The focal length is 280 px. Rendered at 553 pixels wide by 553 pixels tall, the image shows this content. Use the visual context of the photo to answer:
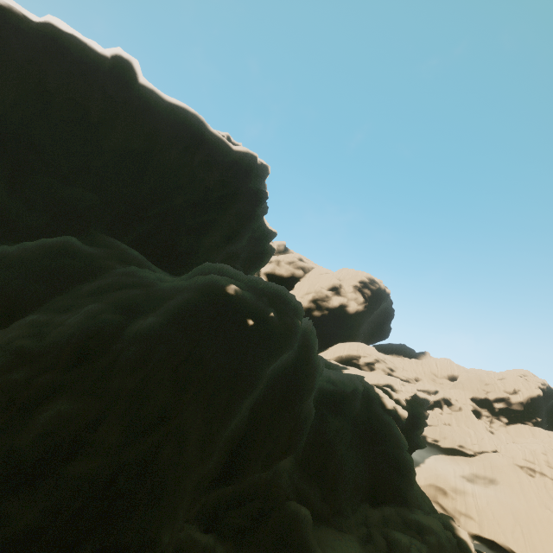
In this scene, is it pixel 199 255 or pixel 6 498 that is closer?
pixel 6 498

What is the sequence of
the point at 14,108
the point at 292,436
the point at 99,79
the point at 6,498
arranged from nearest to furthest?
the point at 6,498, the point at 292,436, the point at 14,108, the point at 99,79

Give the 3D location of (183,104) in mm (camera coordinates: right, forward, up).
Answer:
(-9658, 28750, 17834)

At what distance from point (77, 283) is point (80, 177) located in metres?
13.3

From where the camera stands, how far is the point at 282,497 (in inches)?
664

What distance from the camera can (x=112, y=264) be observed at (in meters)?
19.1

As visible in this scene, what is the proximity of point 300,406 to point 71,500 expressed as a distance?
11709 millimetres

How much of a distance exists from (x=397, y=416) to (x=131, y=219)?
33.2 m

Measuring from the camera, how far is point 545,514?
112ft

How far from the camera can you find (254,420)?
16.6 metres

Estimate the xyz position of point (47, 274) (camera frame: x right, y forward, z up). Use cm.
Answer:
(-1381, 1664, 13)

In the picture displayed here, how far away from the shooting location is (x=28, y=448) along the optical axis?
8.80 m

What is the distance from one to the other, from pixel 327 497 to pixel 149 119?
3665 centimetres

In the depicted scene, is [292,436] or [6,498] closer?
[6,498]

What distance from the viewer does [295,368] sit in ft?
60.8

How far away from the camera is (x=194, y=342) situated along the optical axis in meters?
12.6

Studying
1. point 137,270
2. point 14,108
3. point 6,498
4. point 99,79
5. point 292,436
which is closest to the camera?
point 6,498

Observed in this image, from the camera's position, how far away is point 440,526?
2170cm

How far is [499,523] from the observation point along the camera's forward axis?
35438mm

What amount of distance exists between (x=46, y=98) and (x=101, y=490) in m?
28.3

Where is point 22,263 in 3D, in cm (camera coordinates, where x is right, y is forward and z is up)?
(-1581, 1723, 83)

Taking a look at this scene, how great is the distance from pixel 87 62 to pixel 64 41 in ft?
6.82

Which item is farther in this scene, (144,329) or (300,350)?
(300,350)
